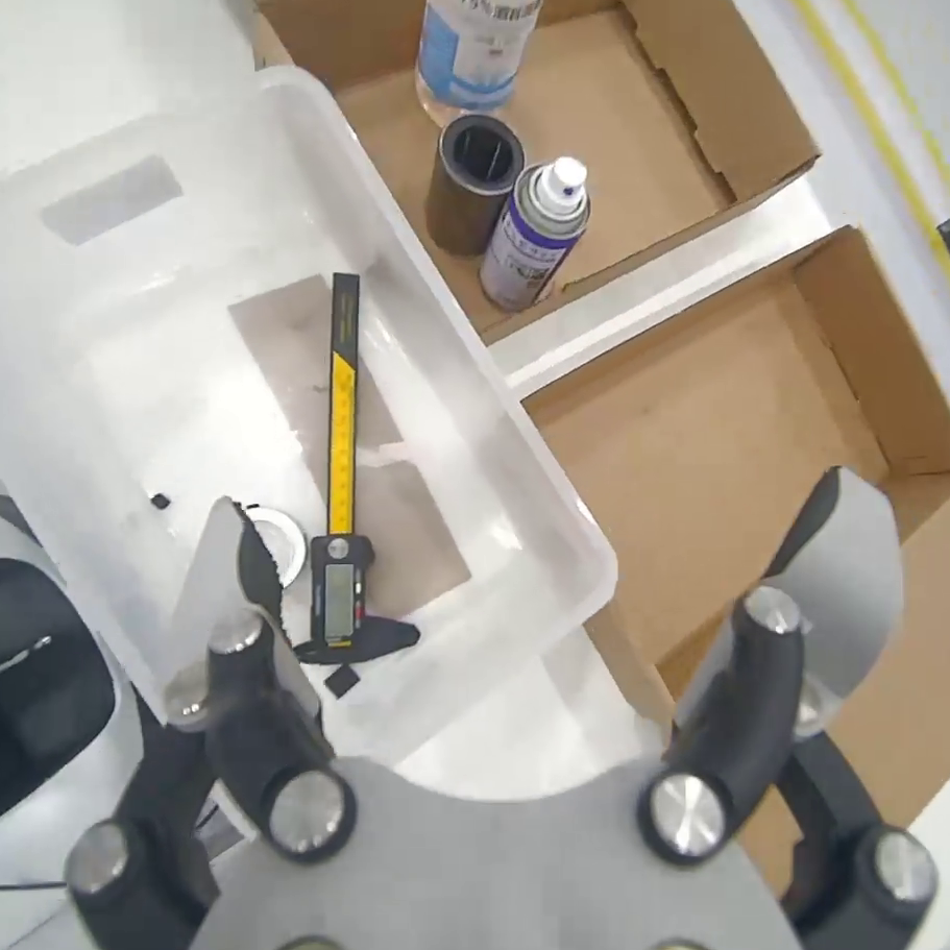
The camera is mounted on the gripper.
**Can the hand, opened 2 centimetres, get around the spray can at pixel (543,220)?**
nope

